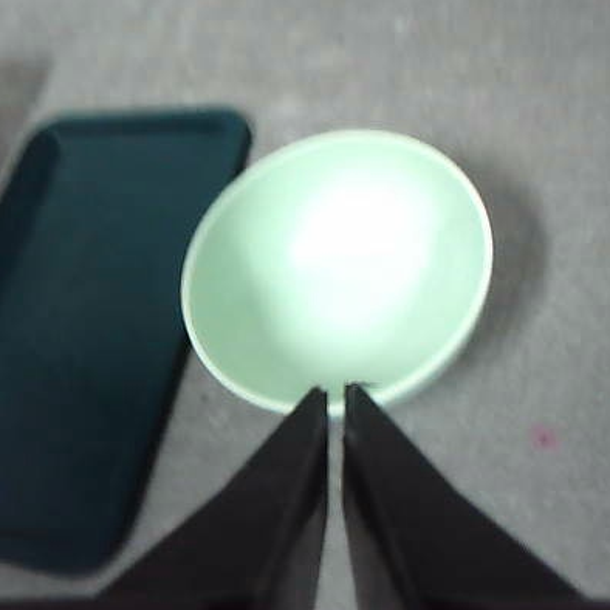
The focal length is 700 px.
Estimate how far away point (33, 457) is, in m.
0.348
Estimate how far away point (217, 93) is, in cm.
45.1
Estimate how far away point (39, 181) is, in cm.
44.8
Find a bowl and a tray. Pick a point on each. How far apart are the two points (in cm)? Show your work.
Bowl: pixel (339, 262), depth: about 36.7 cm
Tray: pixel (13, 455), depth: about 35.2 cm
Difference across the image: about 19.0 cm
Depth difference = 36.7 - 35.2 = 1.5 cm
Distance = sqrt(difference across the image^2 + depth difference^2) = sqrt(19.0^2 + 1.5^2) = 19.1 cm
